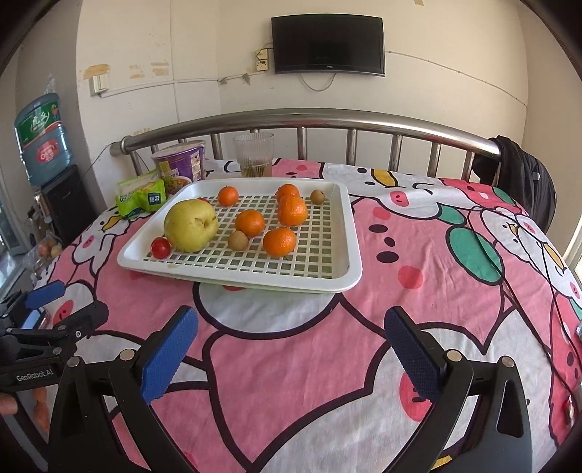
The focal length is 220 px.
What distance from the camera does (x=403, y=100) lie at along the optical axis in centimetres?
118.7

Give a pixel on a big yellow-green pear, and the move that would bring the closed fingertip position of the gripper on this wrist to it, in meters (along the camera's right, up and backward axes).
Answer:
(189,226), offset (-0.119, 0.057, -0.117)

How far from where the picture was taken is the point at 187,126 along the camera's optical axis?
609 mm

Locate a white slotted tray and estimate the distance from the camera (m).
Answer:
(349,233), 0.267 m

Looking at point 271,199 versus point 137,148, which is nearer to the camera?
point 271,199

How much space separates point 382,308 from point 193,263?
231 mm

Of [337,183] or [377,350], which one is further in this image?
[337,183]

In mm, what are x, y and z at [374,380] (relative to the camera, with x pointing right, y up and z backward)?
(74, -119, -158)

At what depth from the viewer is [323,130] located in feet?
4.73

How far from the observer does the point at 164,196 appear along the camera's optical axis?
39.1 cm

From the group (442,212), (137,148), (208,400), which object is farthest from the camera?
(137,148)

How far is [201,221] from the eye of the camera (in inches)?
10.15

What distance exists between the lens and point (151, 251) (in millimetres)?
263

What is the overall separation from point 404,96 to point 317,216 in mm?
1497

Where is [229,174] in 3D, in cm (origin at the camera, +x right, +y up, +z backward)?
(-15.2, 17.6, -54.1)

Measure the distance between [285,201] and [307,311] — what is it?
0.15 metres

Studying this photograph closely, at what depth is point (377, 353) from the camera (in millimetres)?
179

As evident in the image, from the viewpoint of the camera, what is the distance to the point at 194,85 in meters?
1.13

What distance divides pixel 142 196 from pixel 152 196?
2.6 cm
